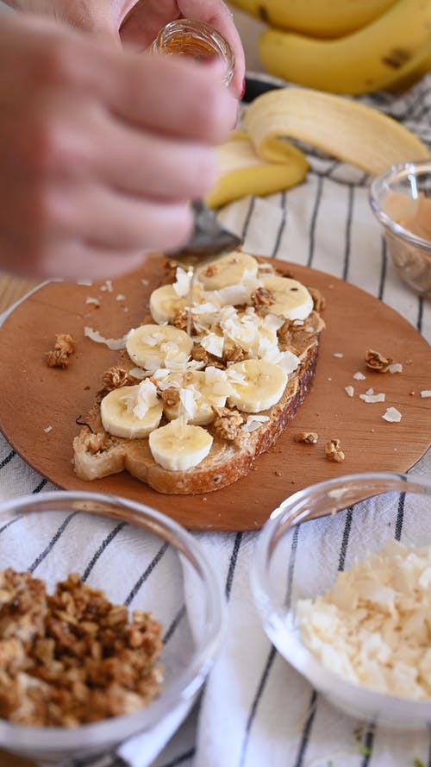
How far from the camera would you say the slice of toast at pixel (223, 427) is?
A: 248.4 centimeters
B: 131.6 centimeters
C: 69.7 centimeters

C

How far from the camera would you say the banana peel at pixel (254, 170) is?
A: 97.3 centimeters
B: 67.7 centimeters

A

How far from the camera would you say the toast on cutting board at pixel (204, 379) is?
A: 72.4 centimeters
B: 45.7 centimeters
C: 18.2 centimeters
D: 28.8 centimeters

A

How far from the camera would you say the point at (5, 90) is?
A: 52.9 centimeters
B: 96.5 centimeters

A

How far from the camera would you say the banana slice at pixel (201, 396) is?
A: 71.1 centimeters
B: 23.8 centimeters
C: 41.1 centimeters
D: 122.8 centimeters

A

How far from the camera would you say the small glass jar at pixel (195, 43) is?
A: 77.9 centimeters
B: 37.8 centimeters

A

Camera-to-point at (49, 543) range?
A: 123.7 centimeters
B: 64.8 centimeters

B

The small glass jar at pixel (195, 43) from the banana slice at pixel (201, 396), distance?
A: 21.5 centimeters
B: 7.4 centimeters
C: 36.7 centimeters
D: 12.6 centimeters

A

